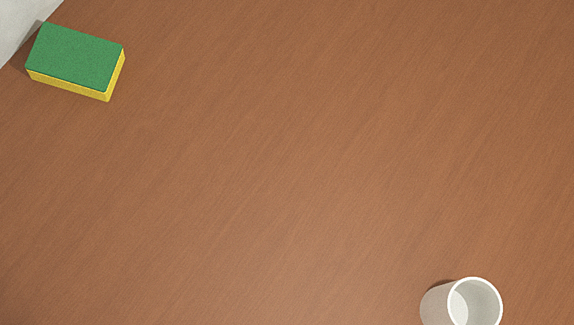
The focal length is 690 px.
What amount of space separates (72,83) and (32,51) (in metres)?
0.06

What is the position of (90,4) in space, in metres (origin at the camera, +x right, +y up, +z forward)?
(-0.268, 0.215, 0.938)

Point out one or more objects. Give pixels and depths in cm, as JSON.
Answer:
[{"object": "sponge", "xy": [75, 61], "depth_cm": 87.2}]

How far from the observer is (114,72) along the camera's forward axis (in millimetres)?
886

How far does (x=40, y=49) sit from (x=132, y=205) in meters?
0.23

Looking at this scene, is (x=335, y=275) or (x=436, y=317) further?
(x=335, y=275)

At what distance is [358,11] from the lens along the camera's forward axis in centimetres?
99.1

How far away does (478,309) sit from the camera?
2.805 ft

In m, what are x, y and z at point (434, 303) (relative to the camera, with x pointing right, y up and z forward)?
(0.178, -0.171, 0.833)

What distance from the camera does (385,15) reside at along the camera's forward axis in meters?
0.99

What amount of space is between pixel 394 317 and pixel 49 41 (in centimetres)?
56.1

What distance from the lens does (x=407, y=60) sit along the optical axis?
0.98 meters

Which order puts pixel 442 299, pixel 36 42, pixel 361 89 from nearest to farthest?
pixel 442 299 < pixel 36 42 < pixel 361 89

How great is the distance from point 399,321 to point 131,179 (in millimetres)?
387

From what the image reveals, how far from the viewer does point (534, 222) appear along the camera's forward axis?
93.9cm

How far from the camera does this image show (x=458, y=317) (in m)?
0.88

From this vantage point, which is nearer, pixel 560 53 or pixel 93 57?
pixel 93 57

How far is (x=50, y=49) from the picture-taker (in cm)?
87.2
